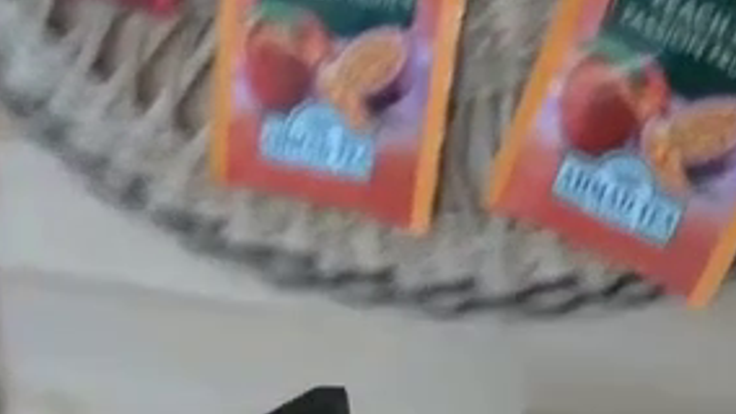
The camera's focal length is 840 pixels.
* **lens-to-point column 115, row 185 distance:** 0.273 m
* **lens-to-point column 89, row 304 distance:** 0.288 m
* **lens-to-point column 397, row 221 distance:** 0.232 m
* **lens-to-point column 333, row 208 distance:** 0.241 m
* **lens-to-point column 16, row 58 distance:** 0.274 m
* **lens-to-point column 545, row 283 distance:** 0.224 m
